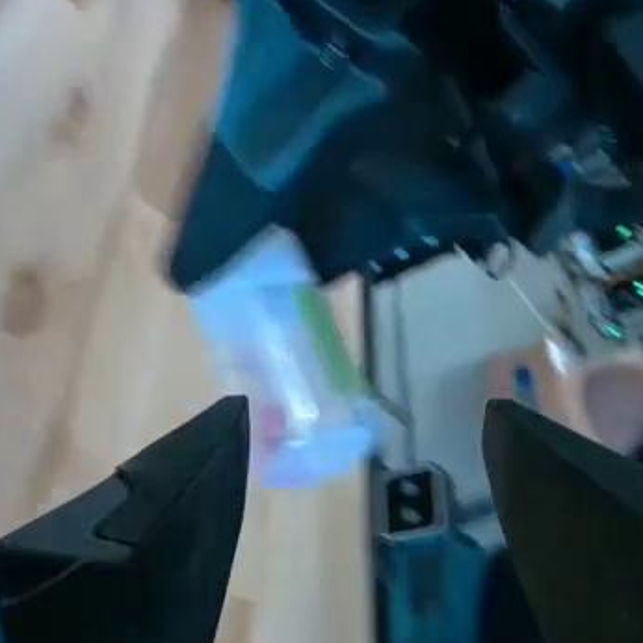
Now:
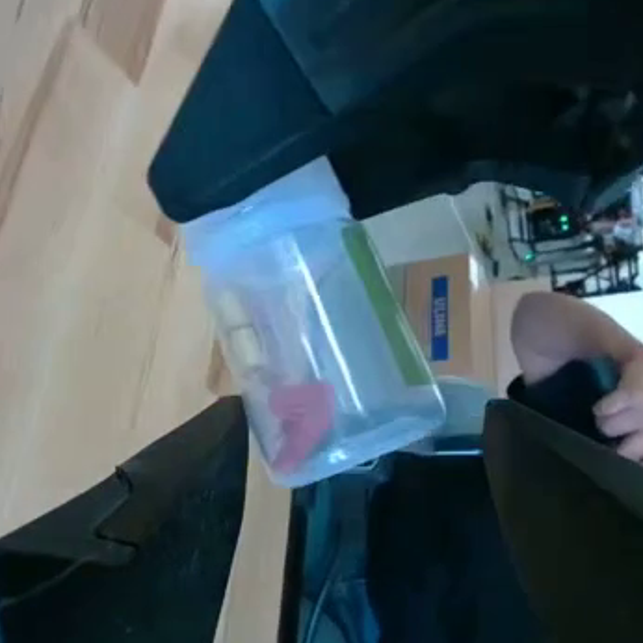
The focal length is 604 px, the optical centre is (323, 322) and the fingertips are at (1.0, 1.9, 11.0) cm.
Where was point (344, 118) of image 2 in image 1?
[282, 198]
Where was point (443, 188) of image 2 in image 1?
[397, 247]
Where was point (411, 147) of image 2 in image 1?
[359, 216]
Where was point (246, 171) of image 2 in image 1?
[226, 247]
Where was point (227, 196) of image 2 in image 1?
[211, 264]
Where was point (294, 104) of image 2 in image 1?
[248, 193]
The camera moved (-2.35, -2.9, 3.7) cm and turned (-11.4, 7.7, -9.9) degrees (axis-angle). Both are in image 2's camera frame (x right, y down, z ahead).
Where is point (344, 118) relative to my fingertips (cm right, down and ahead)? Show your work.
Match in image 1: (282, 198)
Lens distortion: small
Corrected for the turn = (282, 198) rotated by (11.4, -7.7, 9.9) degrees = (229, 50)
Disparity in x = 229 - 344 = -115 px
Pixels from centre = 229 - 323 = -94 px
Depth = (focal length × move right - pixels from centre × move ahead) / disparity = (604 × (-2.35) - (-94) × 3.7) / (-115) = (-1419.4 - (-347.8)) / (-115) = -1071.6 / (-115) = 9.3 cm
Right of the camera = (x - centre x) × depth / focal length = (344 - 323) × 9.3 / 604 = 0.3 cm
Down from the camera = (y - centre y) × depth / focal length = (118 - 322) × 9.3 / 604 = -3.1 cm
Offset = (right, down, depth) - fingertips = (0.3, -3.1, 9.3) - (1.0, 1.9, 11.0) = (-0.7, -5.0, -1.7) cm
Between the fingers? no
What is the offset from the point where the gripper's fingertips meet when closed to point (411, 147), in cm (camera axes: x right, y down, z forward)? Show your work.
Match in image 1: (359, 216)
Lens distortion: small
Corrected for the turn = (359, 216) rotated by (11.4, -7.7, 9.9) degrees = (307, 88)
Disparity in x = 307 - 411 = -104 px
Pixels from centre = 307 - 323 = -16 px
Depth = (focal length × move right - pixels from centre × move ahead) / disparity = (604 × (-2.35) - (-16) × 3.7) / (-104) = (-1419.4 - (-59.2)) / (-104) = -1360.2 / (-104) = 13.1 cm
Right of the camera = (x - centre x) × depth / focal length = (411 - 323) × 13.1 / 604 = 1.9 cm
Down from the camera = (y - centre y) × depth / focal length = (147 - 322) × 13.1 / 604 = -3.8 cm
Offset = (right, down, depth) - fingertips = (1.9, -3.8, 13.1) - (1.0, 1.9, 11.0) = (0.9, -5.7, 2.1) cm
Between the fingers? no
